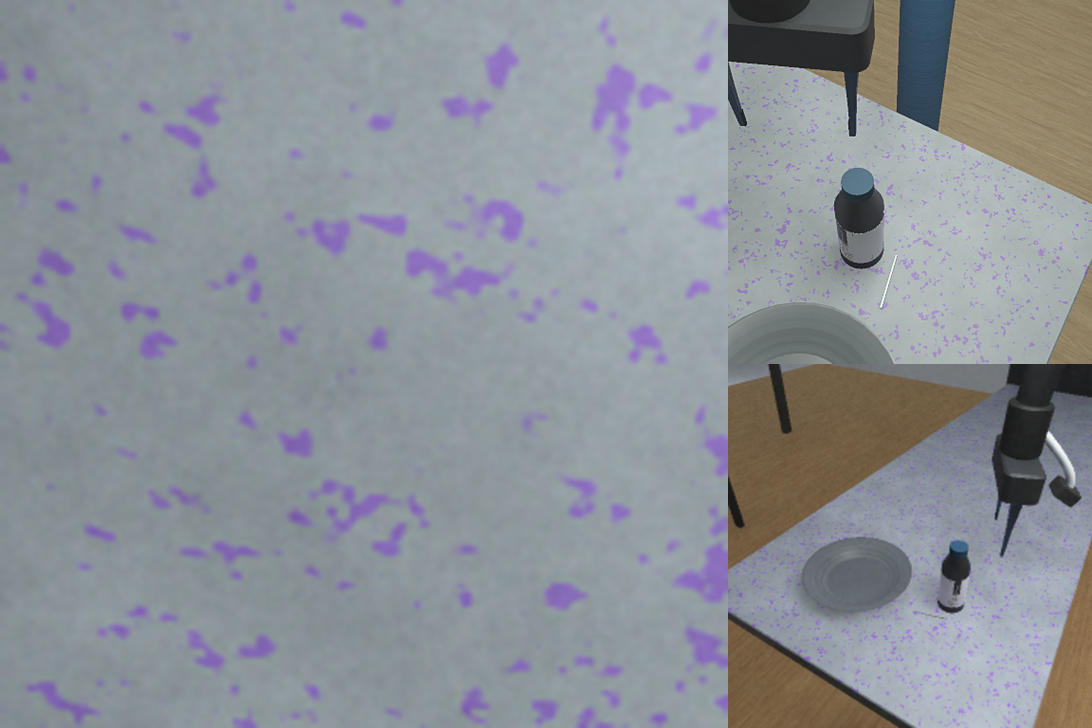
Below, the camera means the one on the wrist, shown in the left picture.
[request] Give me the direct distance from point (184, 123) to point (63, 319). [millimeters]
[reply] The distance of point (184, 123) from point (63, 319) is about 41 mm.
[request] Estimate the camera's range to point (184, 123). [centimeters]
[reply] Along the camera's viewing axis, point (184, 123) is 21.1 cm out.
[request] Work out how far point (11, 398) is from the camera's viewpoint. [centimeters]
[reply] Point (11, 398) is at a depth of 24.2 cm.
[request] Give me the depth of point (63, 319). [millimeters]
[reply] The z-distance from the camera to point (63, 319) is 232 mm.
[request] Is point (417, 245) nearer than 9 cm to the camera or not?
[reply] no
